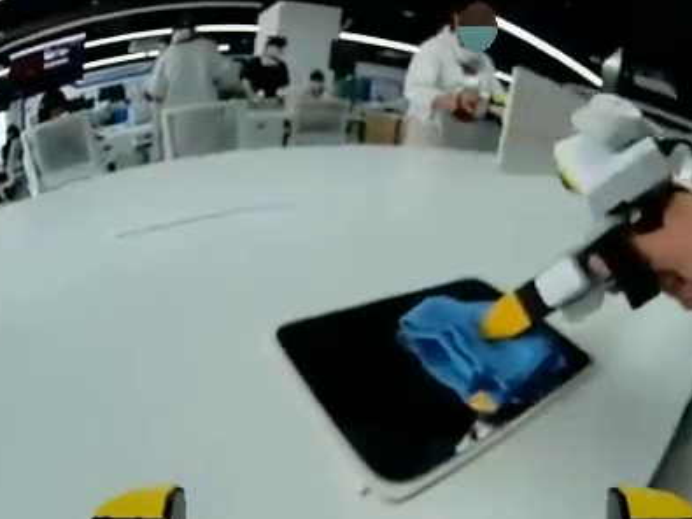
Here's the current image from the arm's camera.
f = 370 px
The point at (x=596, y=348) sits 291 millimeters from the camera.
Depth comparison of the point at (x=323, y=23) and the cloth at pixel (x=480, y=346): the farther is the point at (x=323, y=23).
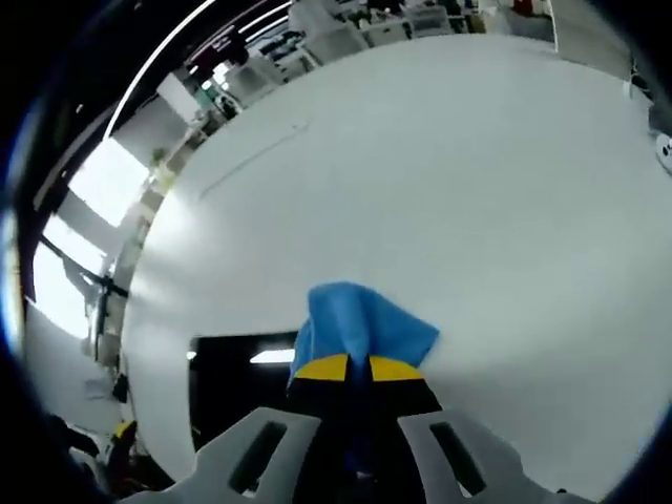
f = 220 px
The blue cleaning cloth at pixel (x=362, y=326) sits 117 millimeters from the camera.
Depth comparison of the point at (x=411, y=225) and the point at (x=446, y=312): the farther is the point at (x=411, y=225).
